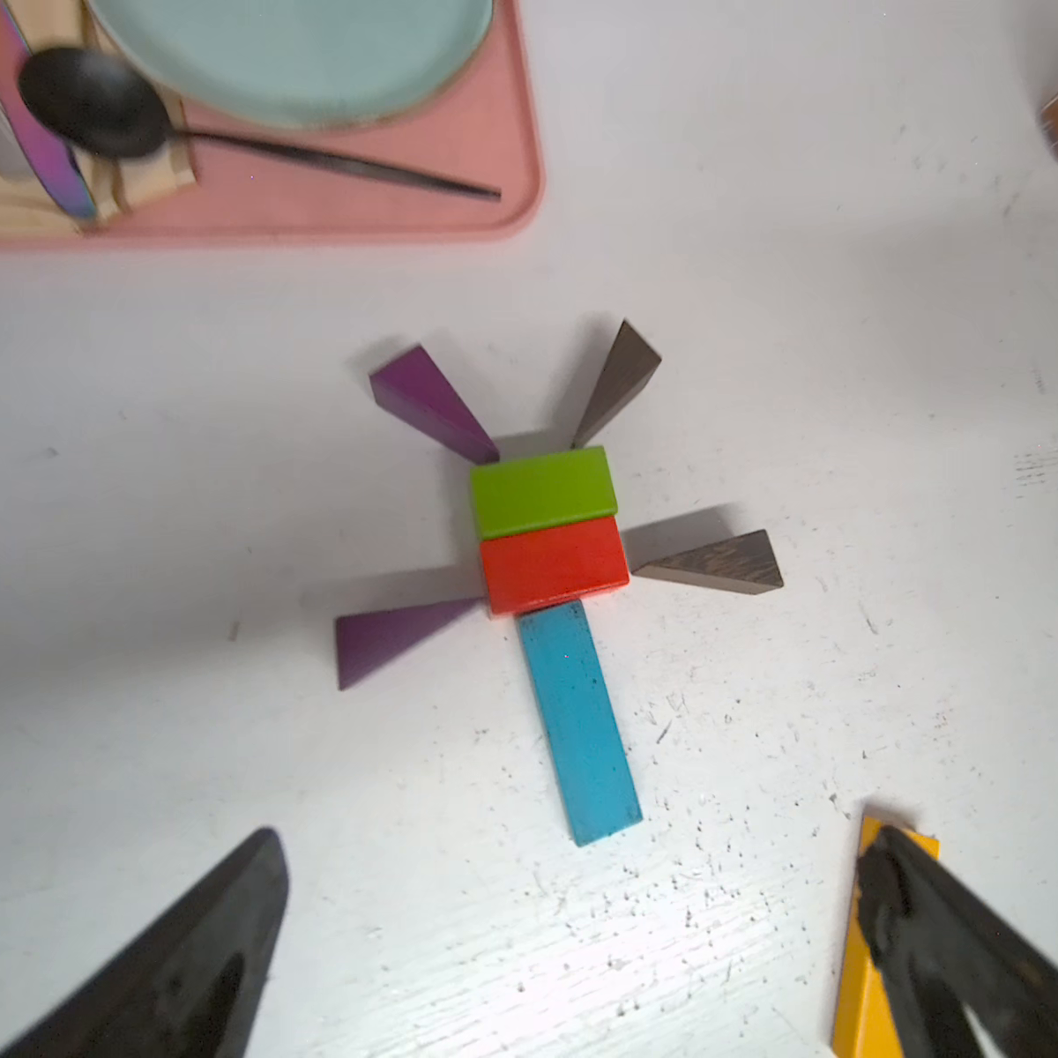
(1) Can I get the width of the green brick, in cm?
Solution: 2.9
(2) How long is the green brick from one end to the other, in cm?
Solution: 6.1
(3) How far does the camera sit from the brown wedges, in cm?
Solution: 26.2
